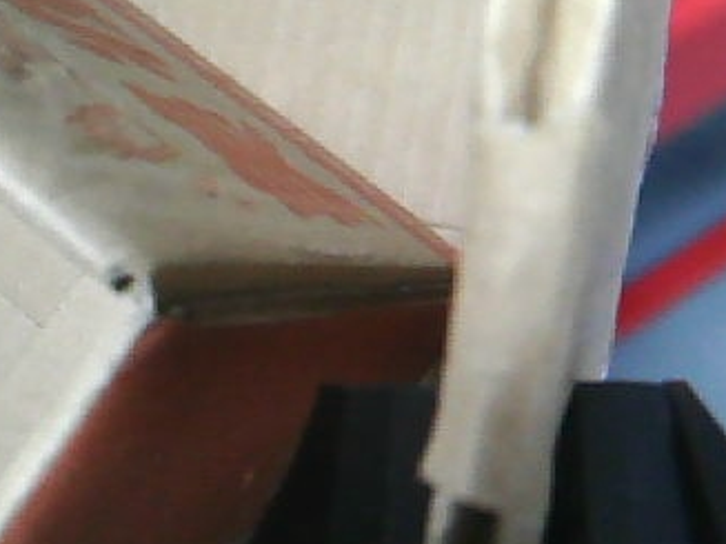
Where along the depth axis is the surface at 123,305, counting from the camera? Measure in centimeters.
Its depth is about 11.7 cm.
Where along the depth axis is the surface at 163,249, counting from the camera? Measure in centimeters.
Close to 12.3 cm.
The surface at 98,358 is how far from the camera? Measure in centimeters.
Estimated at 11.5 cm.
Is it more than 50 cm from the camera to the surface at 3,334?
Nope.
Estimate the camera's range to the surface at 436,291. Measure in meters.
Maybe 0.194 m.
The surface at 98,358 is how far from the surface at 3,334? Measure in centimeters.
Close to 18.9 cm.
